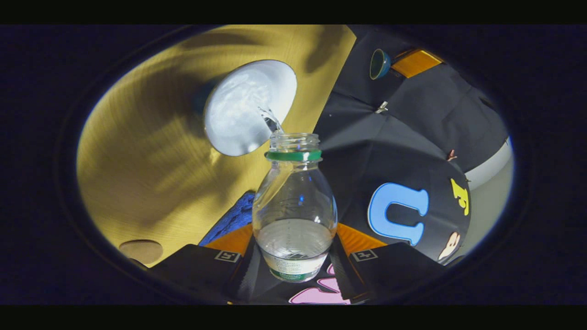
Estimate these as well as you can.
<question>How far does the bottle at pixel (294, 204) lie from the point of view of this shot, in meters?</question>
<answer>0.092</answer>
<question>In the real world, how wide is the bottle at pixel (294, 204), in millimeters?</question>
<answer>57</answer>
